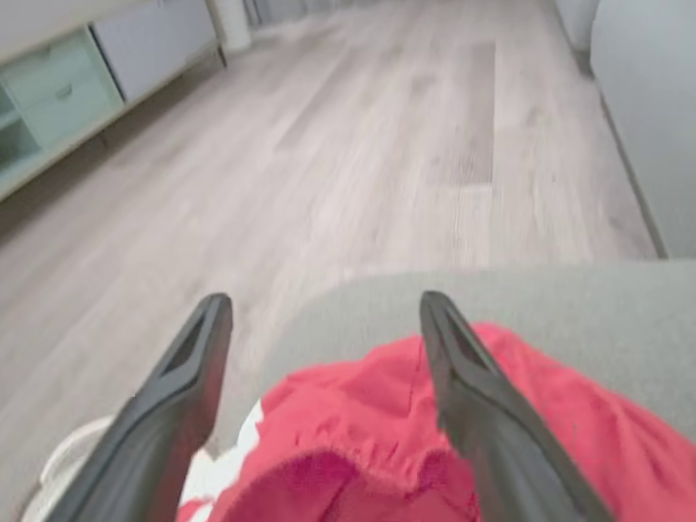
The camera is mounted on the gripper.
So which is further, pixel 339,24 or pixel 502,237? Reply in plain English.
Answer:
Of pixel 339,24 and pixel 502,237, the more remote from the camera is pixel 339,24.
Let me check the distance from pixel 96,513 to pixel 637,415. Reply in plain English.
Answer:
The distance separating pixel 96,513 and pixel 637,415 is roughly 23.6 cm.
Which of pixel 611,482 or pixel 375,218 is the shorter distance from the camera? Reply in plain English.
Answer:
In this photo, of pixel 611,482 and pixel 375,218, the one closer to the camera is pixel 611,482.
